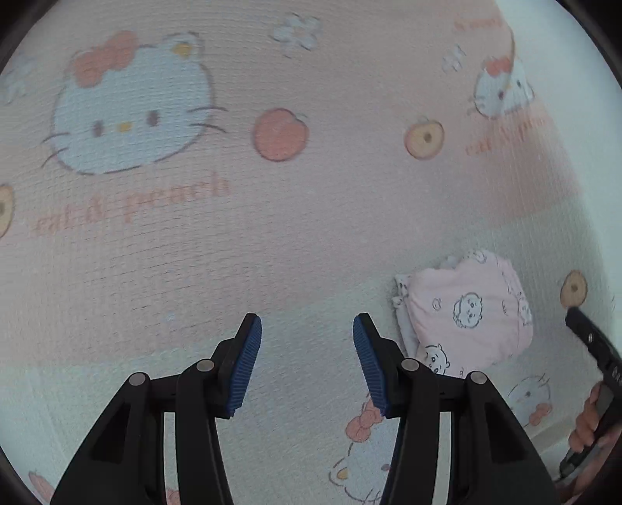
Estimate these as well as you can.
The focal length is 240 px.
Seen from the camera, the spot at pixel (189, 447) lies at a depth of 4.3 cm.
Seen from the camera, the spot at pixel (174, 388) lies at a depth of 6.8 cm.
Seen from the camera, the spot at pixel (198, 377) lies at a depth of 7.1 cm.
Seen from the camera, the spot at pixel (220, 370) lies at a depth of 7.7 cm.
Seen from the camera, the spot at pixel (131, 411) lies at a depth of 4.9 cm.
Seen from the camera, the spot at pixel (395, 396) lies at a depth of 6.9 cm.
